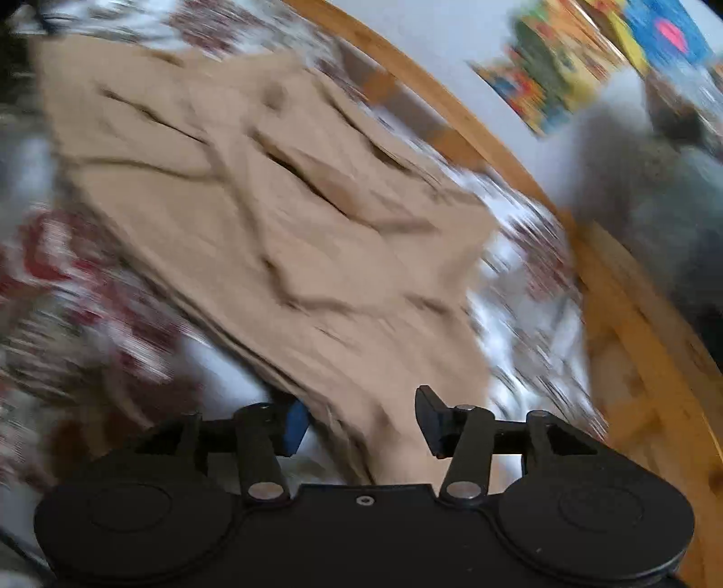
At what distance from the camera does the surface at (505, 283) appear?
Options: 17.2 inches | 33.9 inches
17.2 inches

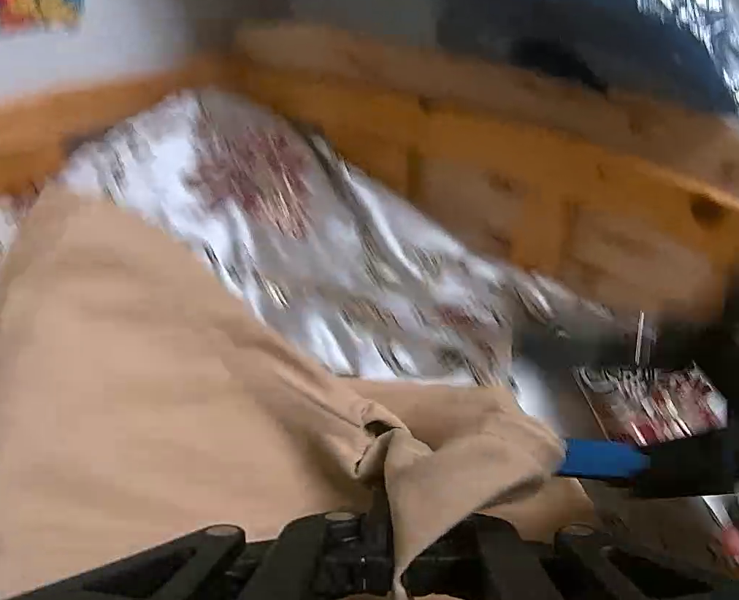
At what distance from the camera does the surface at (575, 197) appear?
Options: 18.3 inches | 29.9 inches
18.3 inches

